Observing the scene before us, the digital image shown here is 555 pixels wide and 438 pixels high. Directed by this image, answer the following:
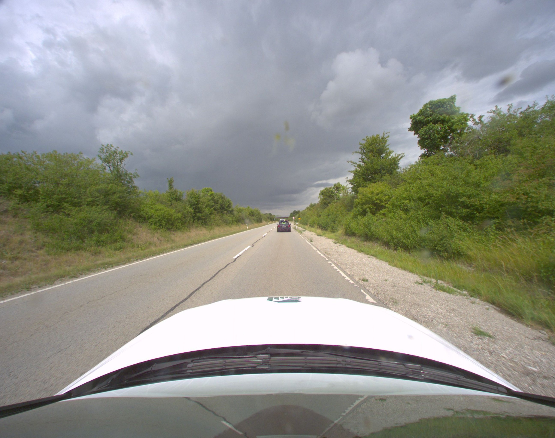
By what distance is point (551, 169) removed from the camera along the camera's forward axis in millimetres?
6191

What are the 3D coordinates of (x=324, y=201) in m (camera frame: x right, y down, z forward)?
(9.49, -3.57, 45.93)

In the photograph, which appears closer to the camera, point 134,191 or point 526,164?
point 526,164

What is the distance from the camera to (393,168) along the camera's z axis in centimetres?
2136

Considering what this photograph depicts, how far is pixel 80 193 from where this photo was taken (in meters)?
13.1

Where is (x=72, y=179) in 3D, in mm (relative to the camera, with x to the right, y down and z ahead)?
(-12721, -2320, 12630)

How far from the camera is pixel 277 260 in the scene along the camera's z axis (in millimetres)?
7958

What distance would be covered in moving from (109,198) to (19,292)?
1237 centimetres

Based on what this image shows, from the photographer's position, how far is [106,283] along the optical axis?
531cm

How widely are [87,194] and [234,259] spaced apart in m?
11.6

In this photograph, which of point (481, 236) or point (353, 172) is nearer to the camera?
point (481, 236)

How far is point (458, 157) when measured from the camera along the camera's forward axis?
37.6ft

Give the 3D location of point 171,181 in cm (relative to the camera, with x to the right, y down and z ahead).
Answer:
(-1315, -435, 2492)

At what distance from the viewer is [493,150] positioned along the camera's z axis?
10.8 metres

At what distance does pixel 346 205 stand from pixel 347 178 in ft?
22.9

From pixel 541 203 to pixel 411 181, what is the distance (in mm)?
7338

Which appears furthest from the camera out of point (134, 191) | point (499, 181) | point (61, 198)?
point (134, 191)

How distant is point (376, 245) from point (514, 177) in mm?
6078

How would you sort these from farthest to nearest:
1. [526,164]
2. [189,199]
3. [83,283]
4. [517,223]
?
[189,199], [526,164], [517,223], [83,283]

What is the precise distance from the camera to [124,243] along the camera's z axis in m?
12.8

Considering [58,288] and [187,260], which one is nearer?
[58,288]

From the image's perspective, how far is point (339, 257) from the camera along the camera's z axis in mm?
8471

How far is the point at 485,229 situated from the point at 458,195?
1.93 meters
